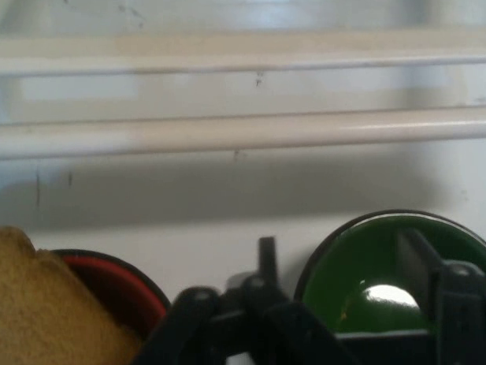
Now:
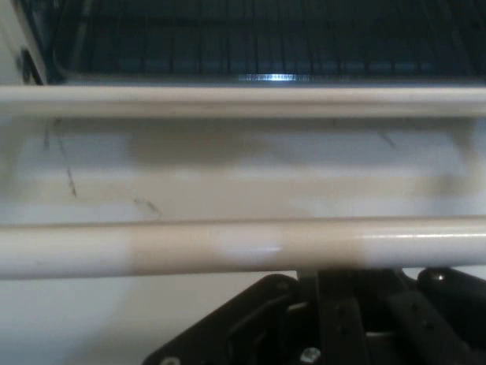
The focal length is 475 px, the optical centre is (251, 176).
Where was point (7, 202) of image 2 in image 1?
[1, 5]
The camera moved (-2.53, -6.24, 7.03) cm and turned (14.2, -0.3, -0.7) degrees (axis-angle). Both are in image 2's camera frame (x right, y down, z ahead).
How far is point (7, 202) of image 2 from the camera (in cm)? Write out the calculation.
In image 1: (1, 5)
Lens distortion: small
Corrected for the turn = (1, 5) rotated by (-14.2, 0.3, 0.7) degrees = (19, 127)
Disparity in y = 127 - 202 = -75 px
Pixels from centre = 127 - 176 = -49 px
Depth = (focal length * move down - pixels from centre * move ahead) / disparity = (475 * (-6.24) - (-49) * 7.03) / (-75) = (-2964 - (-344.47)) / (-75) = -2619.53 / (-75) = 34.9 cm
